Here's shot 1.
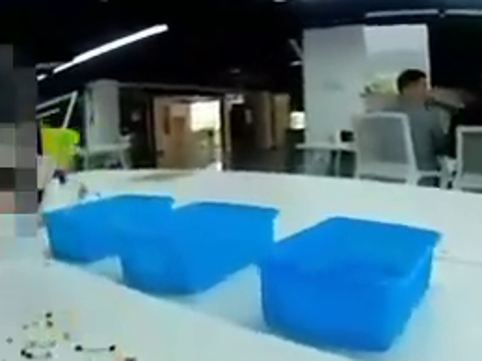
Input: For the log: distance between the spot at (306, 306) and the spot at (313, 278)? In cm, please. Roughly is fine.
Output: Taking depth into account, the spot at (306, 306) and the spot at (313, 278) are 2 cm apart.
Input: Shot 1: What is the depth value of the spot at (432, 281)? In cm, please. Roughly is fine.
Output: The spot at (432, 281) is at a depth of 36 cm.
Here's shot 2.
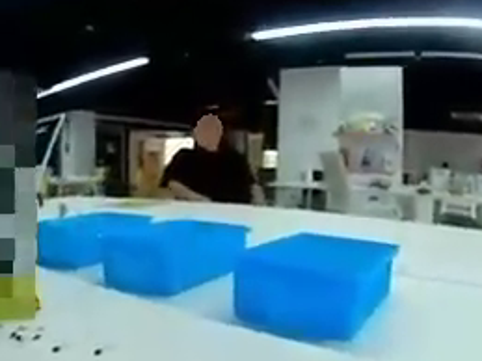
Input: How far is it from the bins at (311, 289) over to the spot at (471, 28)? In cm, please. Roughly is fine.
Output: The estimated distance from the spot at (471, 28) to the bins at (311, 289) is 455 cm.
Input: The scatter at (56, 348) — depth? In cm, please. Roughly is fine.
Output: The scatter at (56, 348) has a depth from the camera of 25 cm.
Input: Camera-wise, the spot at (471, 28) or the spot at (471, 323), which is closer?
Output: Looking at the spot at (471, 28) and the spot at (471, 323), the camera sits closer to the spot at (471, 323).
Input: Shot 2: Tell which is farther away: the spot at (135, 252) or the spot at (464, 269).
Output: Given the spot at (135, 252) and the spot at (464, 269), the farther one from the lens is the spot at (464, 269).
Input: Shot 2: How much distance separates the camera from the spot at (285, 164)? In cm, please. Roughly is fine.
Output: The estimated depth of the spot at (285, 164) from the camera is 488 cm.
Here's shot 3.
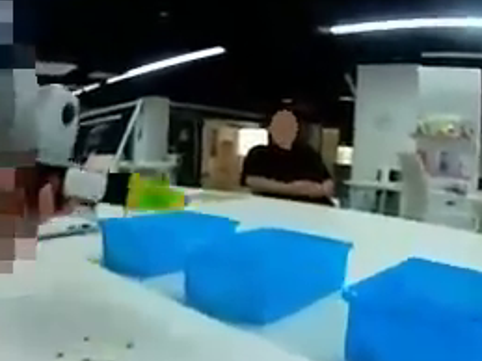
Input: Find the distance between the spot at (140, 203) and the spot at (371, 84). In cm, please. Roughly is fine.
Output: Going straight from the spot at (140, 203) to the spot at (371, 84) covers 486 cm.
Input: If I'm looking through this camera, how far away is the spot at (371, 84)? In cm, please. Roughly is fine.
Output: Measured from the camera, the spot at (371, 84) is 467 cm away.
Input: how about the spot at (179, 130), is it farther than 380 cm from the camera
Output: yes
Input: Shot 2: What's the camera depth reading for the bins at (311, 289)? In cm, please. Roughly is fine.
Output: The image puts the bins at (311, 289) at a depth of 29 cm.
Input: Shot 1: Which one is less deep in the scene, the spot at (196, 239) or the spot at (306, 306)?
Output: Out of the spot at (196, 239) and the spot at (306, 306), closest to the camera is the spot at (306, 306).
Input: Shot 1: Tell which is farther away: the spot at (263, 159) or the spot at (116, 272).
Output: Of the two, the spot at (263, 159) and the spot at (116, 272), the farther is the spot at (263, 159).
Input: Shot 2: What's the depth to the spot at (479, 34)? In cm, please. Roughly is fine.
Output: Looking through the camera, the spot at (479, 34) is about 368 cm away.
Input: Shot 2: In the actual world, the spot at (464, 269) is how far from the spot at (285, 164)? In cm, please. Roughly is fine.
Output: The 3D distance between the spot at (464, 269) and the spot at (285, 164) comes to 439 cm.
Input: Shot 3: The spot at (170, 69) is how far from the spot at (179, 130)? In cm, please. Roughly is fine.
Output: A string stretched from the spot at (179, 130) to the spot at (170, 69) would measure 84 cm.
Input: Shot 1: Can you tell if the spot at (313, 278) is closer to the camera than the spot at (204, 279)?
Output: yes
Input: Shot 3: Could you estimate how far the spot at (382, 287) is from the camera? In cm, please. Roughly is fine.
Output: The spot at (382, 287) appears at a camera distance of 31 cm.
